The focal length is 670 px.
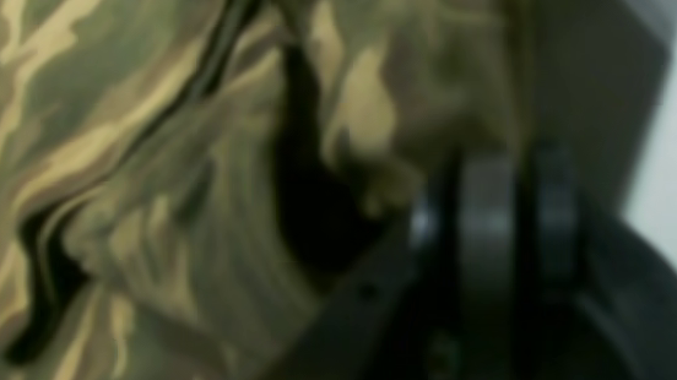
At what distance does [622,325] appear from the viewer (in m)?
0.072

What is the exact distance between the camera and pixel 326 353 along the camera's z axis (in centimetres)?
7.7

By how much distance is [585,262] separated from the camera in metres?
0.085

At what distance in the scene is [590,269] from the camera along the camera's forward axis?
8.3cm

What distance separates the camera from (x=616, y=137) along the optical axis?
0.135 metres

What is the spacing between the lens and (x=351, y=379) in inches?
2.81

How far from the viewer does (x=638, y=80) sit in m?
0.135

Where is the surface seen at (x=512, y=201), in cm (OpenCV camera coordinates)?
(2.4, 0.2, 9.1)

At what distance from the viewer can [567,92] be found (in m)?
0.147

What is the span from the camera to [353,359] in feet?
0.245
